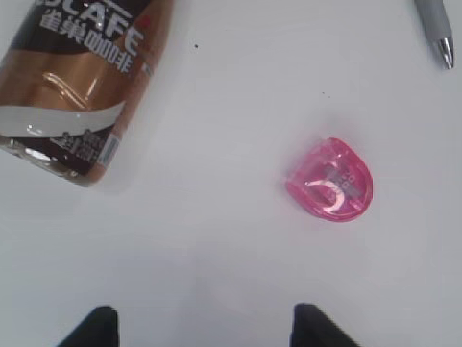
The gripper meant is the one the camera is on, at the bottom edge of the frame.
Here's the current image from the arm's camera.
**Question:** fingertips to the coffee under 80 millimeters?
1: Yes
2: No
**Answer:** 2

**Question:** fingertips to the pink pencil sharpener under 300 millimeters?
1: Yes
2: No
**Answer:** 1

